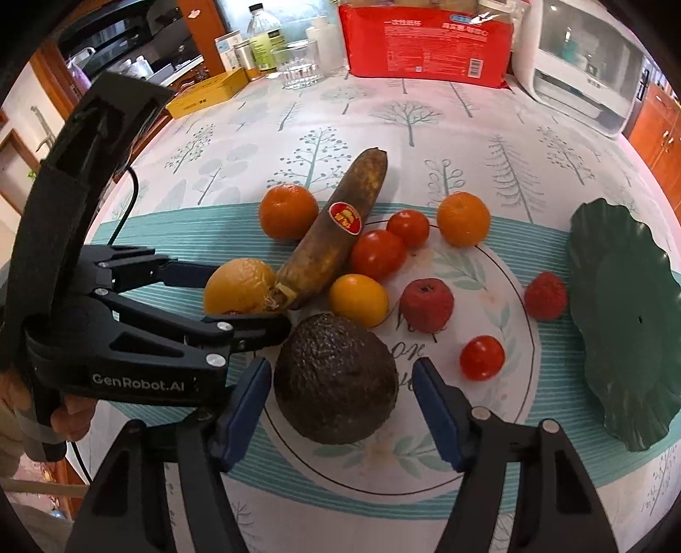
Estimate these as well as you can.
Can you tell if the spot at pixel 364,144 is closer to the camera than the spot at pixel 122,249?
no

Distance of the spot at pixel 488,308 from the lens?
6.3in

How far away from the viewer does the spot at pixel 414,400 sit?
5.7in

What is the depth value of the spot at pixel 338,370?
4.0in

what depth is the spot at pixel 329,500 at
4.9in

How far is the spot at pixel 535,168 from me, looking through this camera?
8.2in

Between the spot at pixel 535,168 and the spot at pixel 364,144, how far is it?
7.8in

